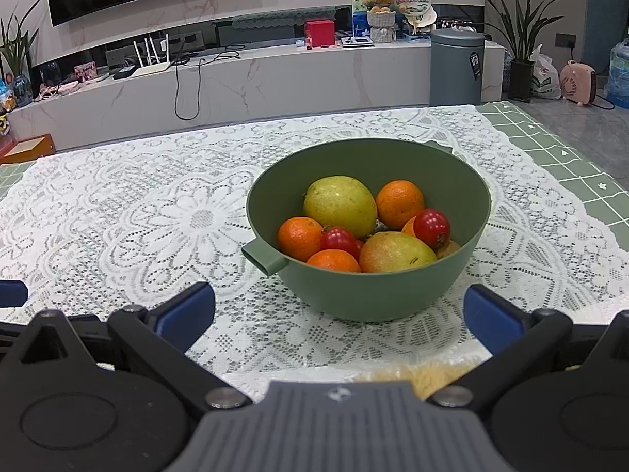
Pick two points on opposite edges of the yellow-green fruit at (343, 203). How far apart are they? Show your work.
Real size ≈ 6.8 cm
Endpoints: (306, 191), (376, 215)
Apparent size = √((376 − 306)² + (215 − 191)²) = 74 px
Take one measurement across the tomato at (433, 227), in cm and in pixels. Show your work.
Real size ≈ 3.3 cm
Endpoints: (416, 215), (449, 239)
Apparent size = √((449 − 416)² + (239 − 215)²) = 41 px
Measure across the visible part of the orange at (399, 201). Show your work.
Real size ≈ 4.6 cm
Endpoints: (380, 219), (416, 186)
Apparent size = √((416 − 380)² + (219 − 186)²) = 49 px
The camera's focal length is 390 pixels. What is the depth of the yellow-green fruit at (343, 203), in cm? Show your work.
Distance from the camera = focal length × real size ÷ apparent size = 390 × 6.8 ÷ 74 = 35.8 cm
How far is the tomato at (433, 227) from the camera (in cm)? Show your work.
Distance from the camera = focal length × real size ÷ apparent size = 390 × 3.3 ÷ 41 = 31.4 cm
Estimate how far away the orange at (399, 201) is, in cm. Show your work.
Distance from the camera = focal length × real size ÷ apparent size = 390 × 4.6 ÷ 49 = 36.6 cm
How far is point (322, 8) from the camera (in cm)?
186.5
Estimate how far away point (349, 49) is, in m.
1.737
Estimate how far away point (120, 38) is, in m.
1.766
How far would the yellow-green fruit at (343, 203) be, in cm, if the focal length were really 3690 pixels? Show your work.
Distance from the camera = focal length × real size ÷ apparent size = 3690 × 6.8 ÷ 74 = 339.1 cm
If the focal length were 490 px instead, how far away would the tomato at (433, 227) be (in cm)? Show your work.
Distance from the camera = focal length × real size ÷ apparent size = 490 × 3.3 ÷ 41 = 39.4 cm
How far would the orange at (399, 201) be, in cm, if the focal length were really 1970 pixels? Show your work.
Distance from the camera = focal length × real size ÷ apparent size = 1970 × 4.6 ÷ 49 = 184.9 cm
